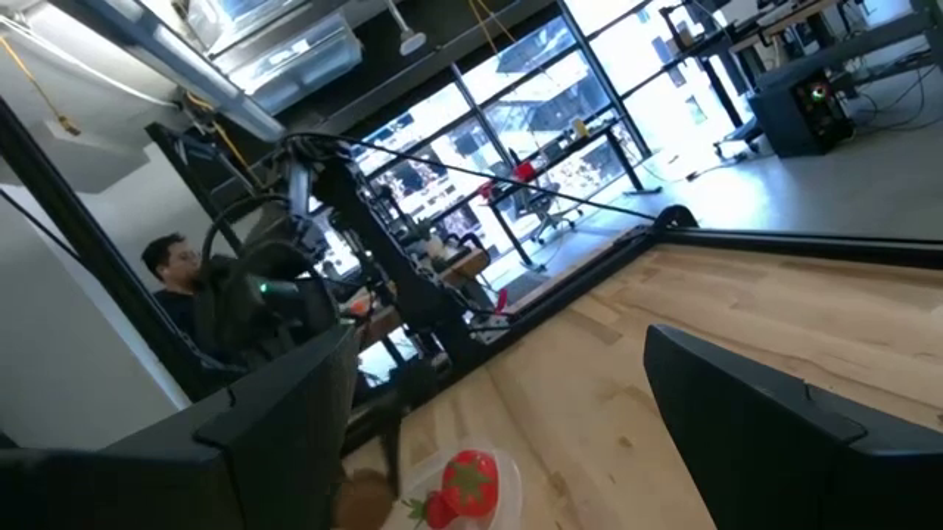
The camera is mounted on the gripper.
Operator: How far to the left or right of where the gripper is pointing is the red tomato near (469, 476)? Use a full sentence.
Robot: Taken left-right from the claw, the red tomato near (469, 476) is located 1.1 centimetres to the left.
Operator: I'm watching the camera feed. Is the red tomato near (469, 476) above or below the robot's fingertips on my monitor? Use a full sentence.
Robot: In the photo, the red tomato near (469, 476) is below the robot's fingertips.
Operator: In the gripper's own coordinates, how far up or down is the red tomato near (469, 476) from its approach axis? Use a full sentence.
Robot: The up/down offset of the red tomato near (469, 476) from the tool axis, in the gripper's frame, is 25.9 centimetres down.
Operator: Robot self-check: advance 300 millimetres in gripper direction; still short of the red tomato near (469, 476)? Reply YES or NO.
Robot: NO
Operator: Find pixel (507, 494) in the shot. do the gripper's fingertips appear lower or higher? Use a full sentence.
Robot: In the shot, the gripper's fingertips appear higher than pixel (507, 494).
